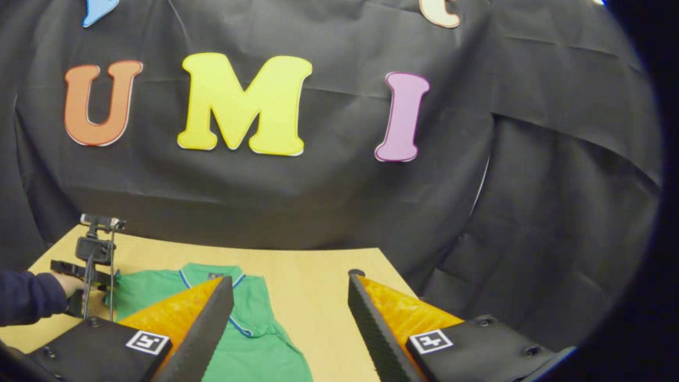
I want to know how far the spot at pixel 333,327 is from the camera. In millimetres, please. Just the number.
495
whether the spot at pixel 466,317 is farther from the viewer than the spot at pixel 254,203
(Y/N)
Y
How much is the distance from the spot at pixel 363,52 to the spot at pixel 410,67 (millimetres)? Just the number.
164
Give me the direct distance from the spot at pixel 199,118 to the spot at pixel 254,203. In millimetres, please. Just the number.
310
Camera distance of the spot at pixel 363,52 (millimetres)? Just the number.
632
